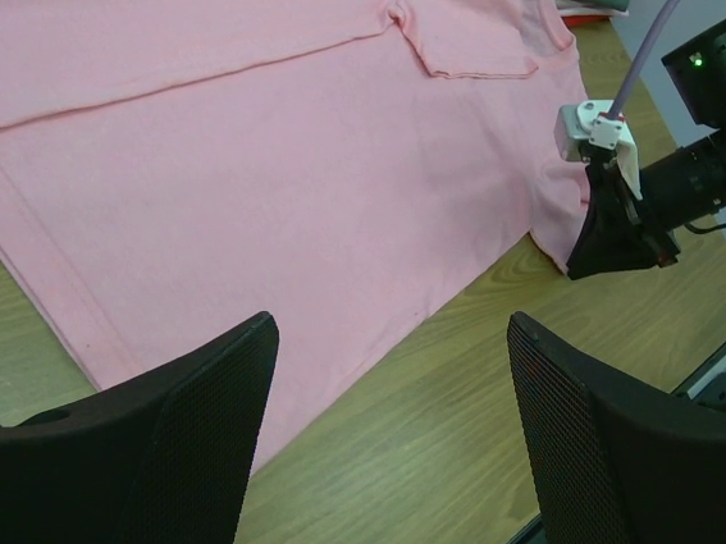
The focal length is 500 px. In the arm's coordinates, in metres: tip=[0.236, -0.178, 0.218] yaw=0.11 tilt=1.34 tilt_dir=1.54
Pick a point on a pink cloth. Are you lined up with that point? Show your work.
Pink cloth: pixel (302, 136)
Going straight down, the gripper lands at: (237, 409)
Offset right in the picture ≈ 0.020 m
Offset up in the picture ≈ 0.211 m
Picture right, in the arm's axes = (cos(yaw), sin(yaw)) = (cos(0.11), sin(0.11)) = (0.994, 0.110)
Picture up, in the arm's axes = (-sin(yaw), cos(yaw)) = (-0.110, 0.994)
Move = offset right × picture right + offset up × picture up = 0.020 × (0.994, 0.110) + 0.211 × (-0.110, 0.994) = (-0.003, 0.212) m
Target = tip + move = (0.236, -0.178) + (-0.003, 0.212) = (0.233, 0.034) m
Length of the move = √((-0.003)² + 0.212²) = 0.212 m
Lined up (within 0.02 m)? 0.212 ≥ 0.02, so no
